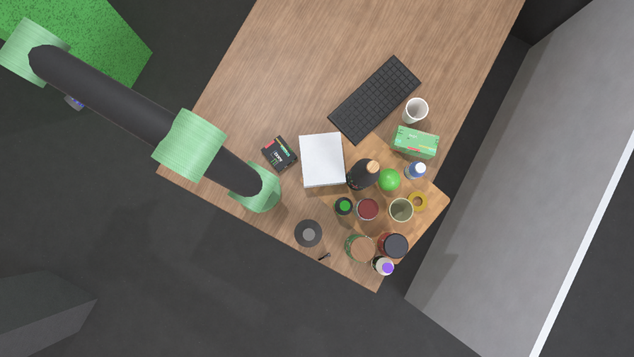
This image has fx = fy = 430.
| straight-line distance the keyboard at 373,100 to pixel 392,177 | 0.26 m. |
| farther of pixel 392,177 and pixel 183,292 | Pixel 183,292. |
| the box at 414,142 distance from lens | 1.29 m. |
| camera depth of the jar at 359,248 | 1.19 m. |
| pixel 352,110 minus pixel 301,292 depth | -0.83 m. |
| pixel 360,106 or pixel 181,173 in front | Pixel 181,173. |
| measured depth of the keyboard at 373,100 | 1.37 m. |
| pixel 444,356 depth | 2.18 m. |
